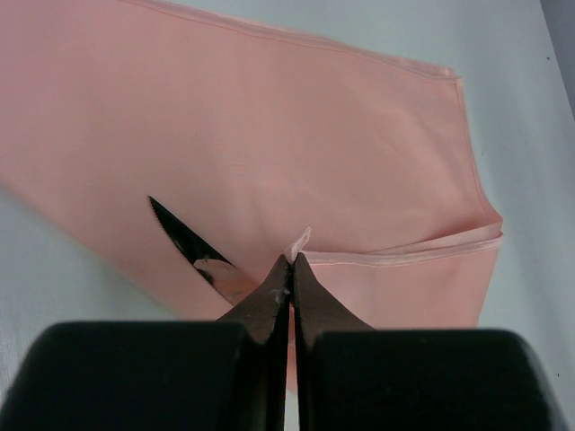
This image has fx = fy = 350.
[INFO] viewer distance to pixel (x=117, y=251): 17 centimeters
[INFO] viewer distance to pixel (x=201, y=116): 21 centimeters
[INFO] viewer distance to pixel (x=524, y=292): 36 centimeters
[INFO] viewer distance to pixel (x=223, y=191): 21 centimeters
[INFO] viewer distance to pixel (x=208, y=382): 3 centimeters
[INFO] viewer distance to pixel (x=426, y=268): 29 centimeters
